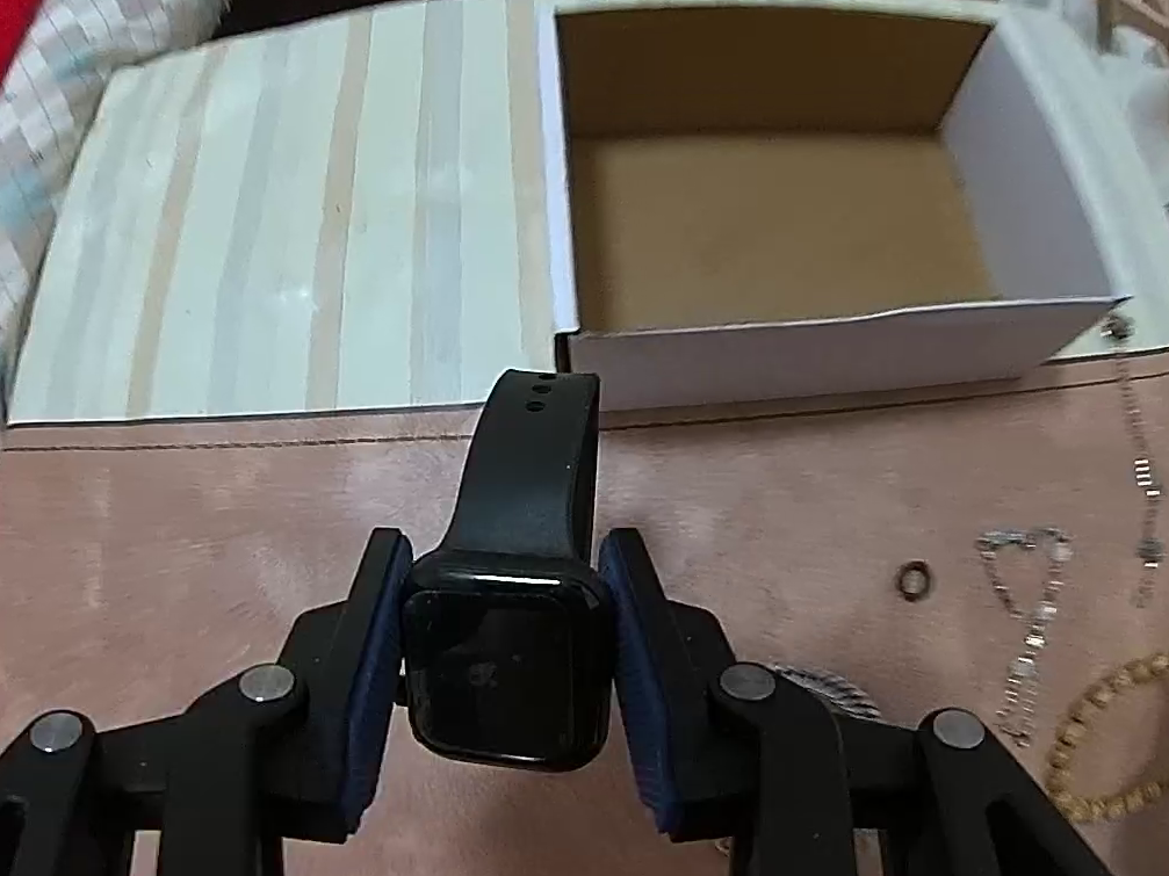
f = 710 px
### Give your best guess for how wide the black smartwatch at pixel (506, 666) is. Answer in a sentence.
The real width of the black smartwatch at pixel (506, 666) is roughly 1.1 in.

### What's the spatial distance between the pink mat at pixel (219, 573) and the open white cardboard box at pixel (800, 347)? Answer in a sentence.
The pink mat at pixel (219, 573) and the open white cardboard box at pixel (800, 347) are 8.1 in apart.

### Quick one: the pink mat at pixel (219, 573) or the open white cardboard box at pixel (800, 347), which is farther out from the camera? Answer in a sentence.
Comparing the open white cardboard box at pixel (800, 347) with the pink mat at pixel (219, 573), the object at greater depth is the pink mat.

